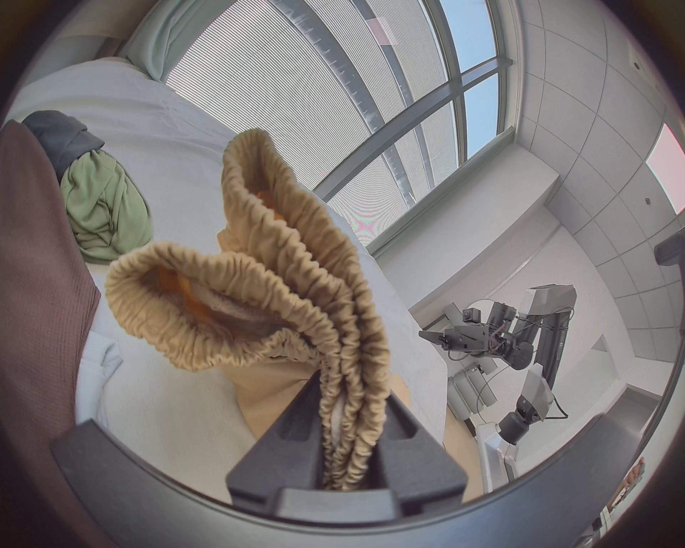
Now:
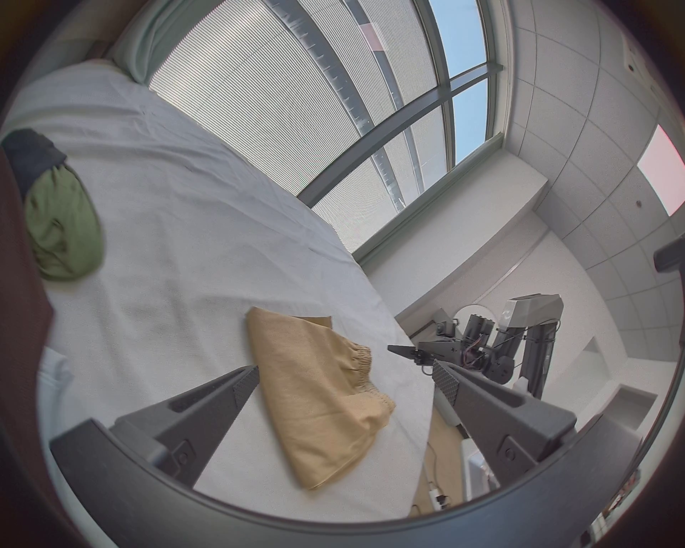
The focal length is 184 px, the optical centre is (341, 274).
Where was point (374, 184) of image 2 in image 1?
[385, 179]
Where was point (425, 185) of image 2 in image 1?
[435, 179]
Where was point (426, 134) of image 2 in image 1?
[436, 128]
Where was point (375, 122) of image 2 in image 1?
[385, 118]
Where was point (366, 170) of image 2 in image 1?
[377, 165]
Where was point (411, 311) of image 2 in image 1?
[424, 305]
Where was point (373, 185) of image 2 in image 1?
[384, 180]
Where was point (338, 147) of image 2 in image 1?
[350, 143]
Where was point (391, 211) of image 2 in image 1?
[402, 206]
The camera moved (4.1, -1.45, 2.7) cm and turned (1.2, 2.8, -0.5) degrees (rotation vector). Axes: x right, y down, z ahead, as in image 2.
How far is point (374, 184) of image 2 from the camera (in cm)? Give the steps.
Match in image 1: (385, 179)
Lens distortion: too large to triangulate
Estimated depth: about 156.8 cm
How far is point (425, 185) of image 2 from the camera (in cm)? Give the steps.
Match in image 1: (435, 179)
Lens distortion: too large to triangulate
Estimated depth: about 187.9 cm
